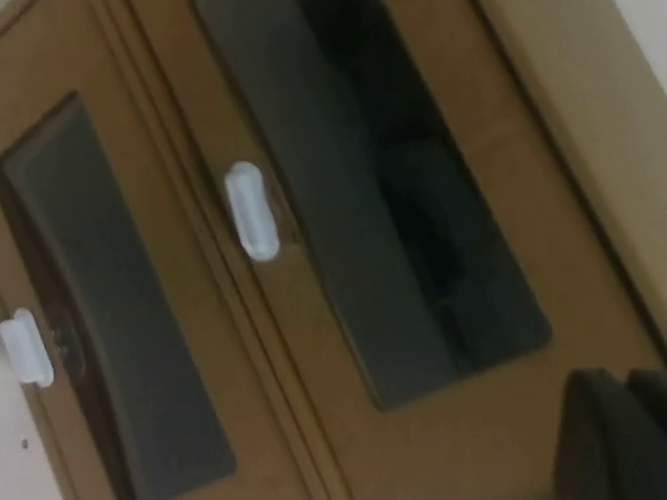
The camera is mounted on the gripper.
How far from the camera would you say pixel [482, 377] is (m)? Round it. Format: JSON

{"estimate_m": 0.28}

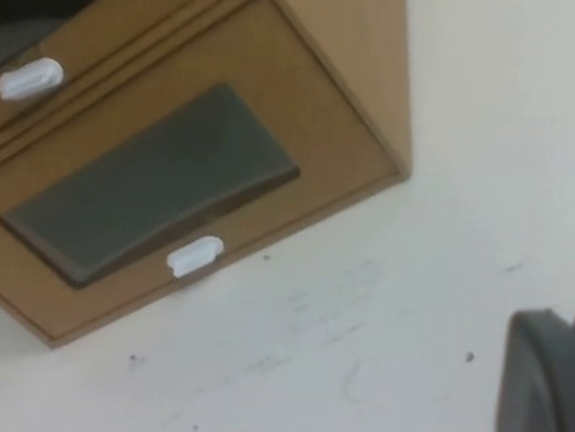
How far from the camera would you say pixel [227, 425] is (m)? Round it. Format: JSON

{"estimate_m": 0.43}

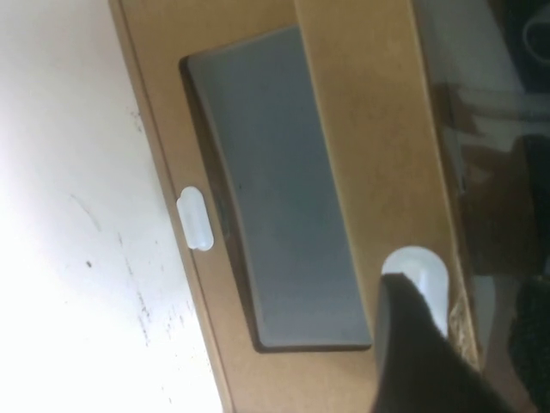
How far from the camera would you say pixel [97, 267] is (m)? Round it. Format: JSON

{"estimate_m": 0.27}

